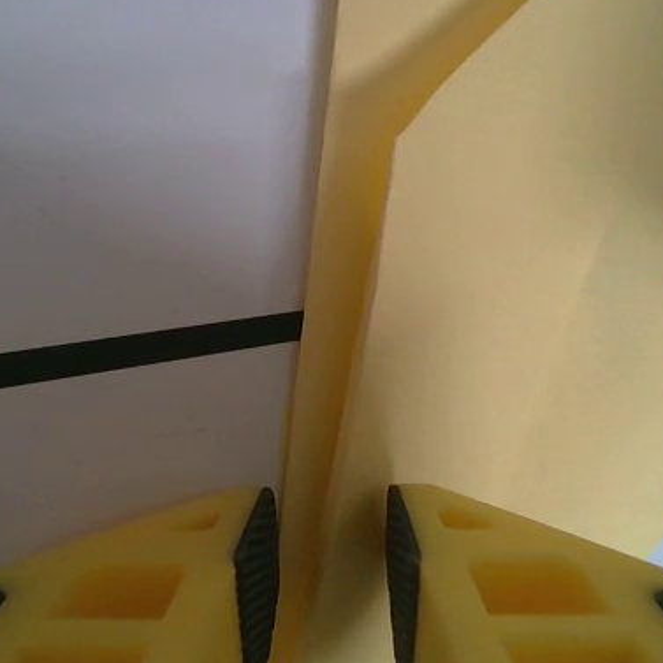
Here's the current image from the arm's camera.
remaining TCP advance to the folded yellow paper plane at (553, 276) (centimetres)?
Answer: 2.7 centimetres
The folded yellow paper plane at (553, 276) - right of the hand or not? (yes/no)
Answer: yes
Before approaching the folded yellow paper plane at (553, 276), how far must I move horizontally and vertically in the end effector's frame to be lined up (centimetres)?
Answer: right: 3.5 centimetres, up: 2.2 centimetres
